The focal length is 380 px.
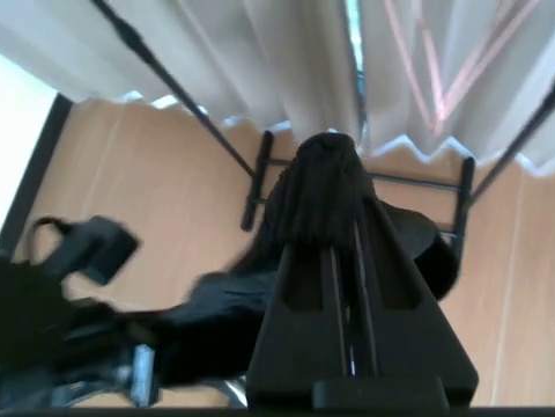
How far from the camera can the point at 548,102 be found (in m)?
0.550

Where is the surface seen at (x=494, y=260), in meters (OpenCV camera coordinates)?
(0.725, 0.172, 1.198)

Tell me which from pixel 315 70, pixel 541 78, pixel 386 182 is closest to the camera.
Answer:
pixel 541 78

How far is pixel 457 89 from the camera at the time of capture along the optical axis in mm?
979

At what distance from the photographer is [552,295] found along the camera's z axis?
1.125 m

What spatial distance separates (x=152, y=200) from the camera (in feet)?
5.291

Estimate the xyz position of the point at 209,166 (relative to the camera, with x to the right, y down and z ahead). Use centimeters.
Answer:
(-27.4, -17.4, 158.5)

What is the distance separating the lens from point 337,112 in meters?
1.224

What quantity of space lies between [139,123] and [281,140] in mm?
679

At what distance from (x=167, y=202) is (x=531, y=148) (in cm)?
136.2

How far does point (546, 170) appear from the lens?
1199 millimetres

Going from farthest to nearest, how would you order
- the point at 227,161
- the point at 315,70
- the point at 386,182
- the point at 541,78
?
the point at 227,161 → the point at 386,182 → the point at 315,70 → the point at 541,78

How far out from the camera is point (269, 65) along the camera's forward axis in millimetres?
1004

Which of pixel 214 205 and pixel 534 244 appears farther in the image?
pixel 214 205

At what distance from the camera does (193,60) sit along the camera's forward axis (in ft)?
3.938

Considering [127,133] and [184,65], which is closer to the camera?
[184,65]

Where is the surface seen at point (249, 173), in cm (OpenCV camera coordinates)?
(-10.0, -12.9, 140.2)

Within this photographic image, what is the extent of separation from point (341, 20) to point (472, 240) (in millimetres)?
857

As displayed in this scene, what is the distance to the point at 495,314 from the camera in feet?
3.802

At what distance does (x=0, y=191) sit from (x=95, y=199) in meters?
0.342

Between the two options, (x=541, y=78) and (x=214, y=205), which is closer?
(x=541, y=78)

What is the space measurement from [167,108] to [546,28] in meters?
1.456

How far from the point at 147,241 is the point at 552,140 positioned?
58.01 inches
